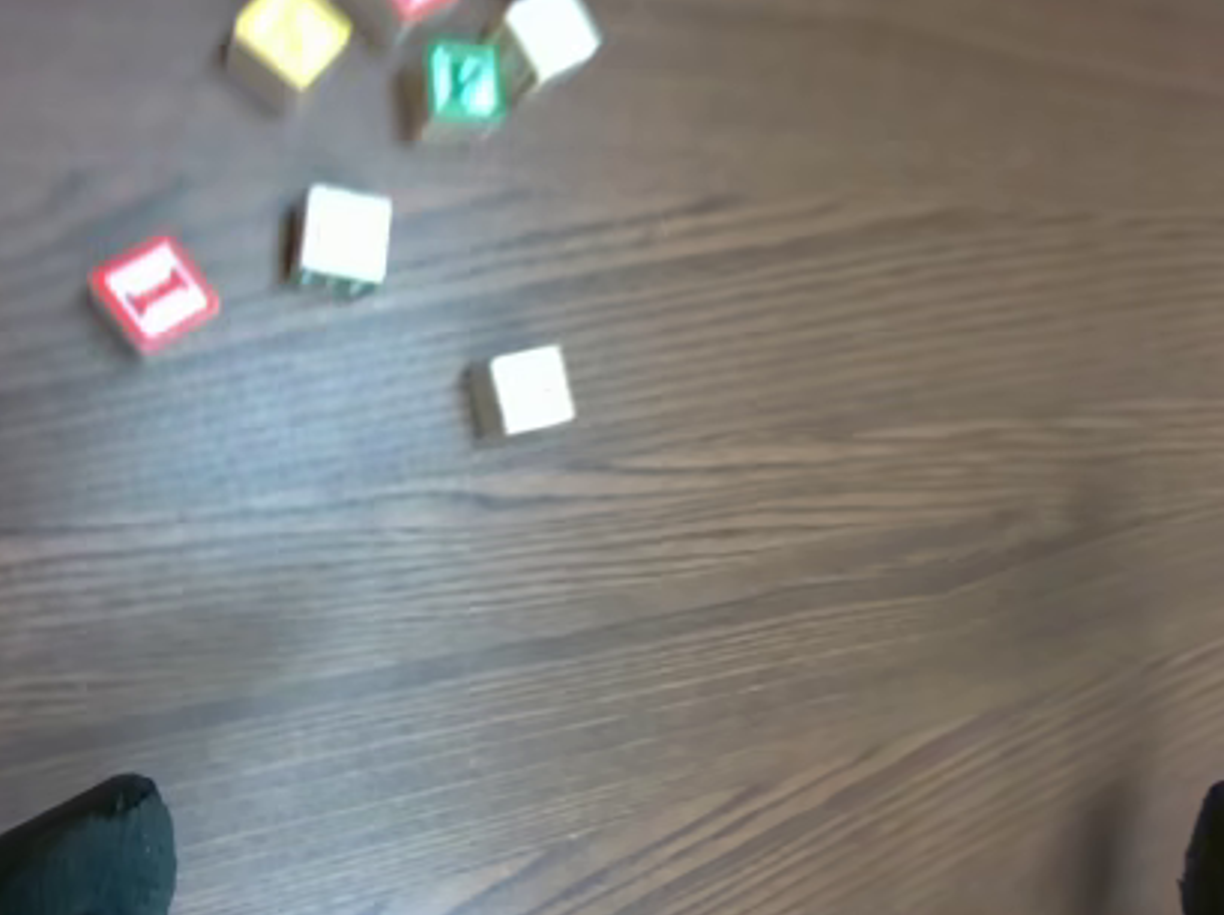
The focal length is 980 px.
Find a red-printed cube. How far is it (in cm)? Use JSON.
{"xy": [154, 291], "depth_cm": 31.9}
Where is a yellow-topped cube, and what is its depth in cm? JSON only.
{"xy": [291, 28], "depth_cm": 34.0}
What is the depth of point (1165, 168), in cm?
63.3
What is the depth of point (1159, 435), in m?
0.628
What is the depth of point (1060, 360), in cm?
58.1
